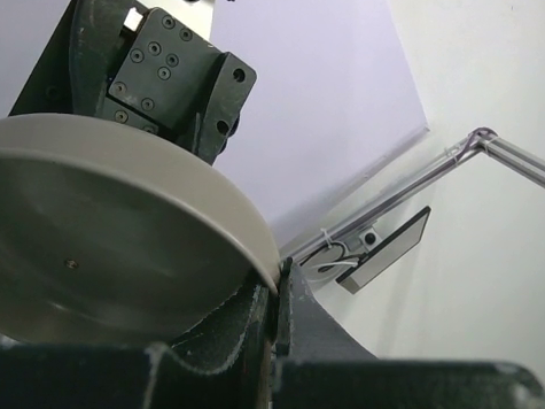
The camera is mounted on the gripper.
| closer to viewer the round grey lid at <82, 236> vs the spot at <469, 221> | the round grey lid at <82, 236> |
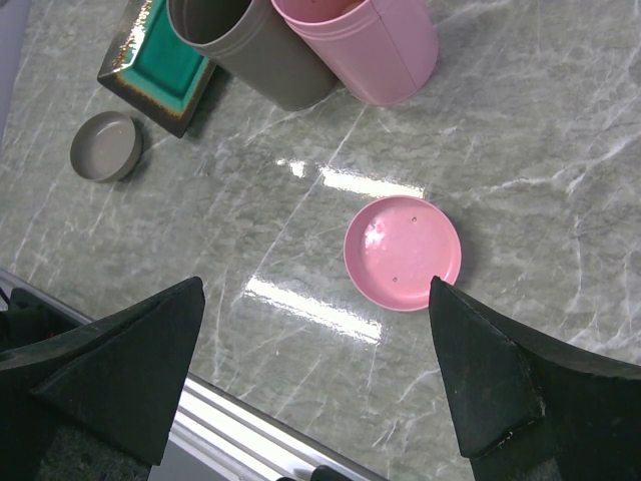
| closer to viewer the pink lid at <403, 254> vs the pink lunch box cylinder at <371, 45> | the pink lunch box cylinder |
